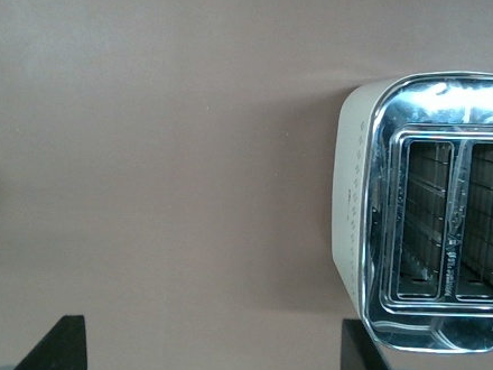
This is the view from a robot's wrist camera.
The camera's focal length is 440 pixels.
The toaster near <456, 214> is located 287 millimeters from the end effector's fingertips.
